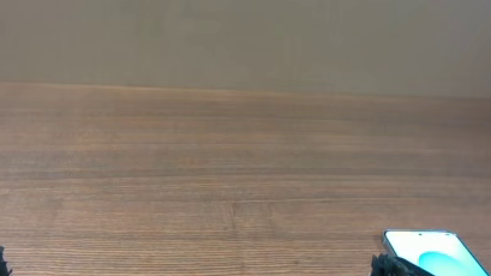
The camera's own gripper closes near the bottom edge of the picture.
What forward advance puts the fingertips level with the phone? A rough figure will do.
19cm
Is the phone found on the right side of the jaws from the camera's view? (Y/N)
Y
